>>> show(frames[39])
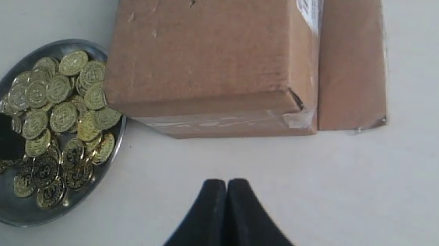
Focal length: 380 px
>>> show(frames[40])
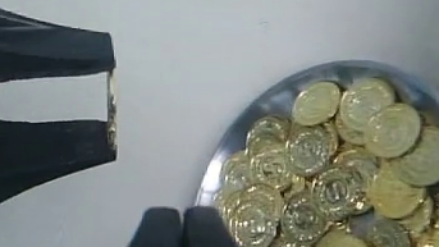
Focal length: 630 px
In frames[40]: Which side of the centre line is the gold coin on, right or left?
Right.
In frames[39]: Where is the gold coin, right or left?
Left.
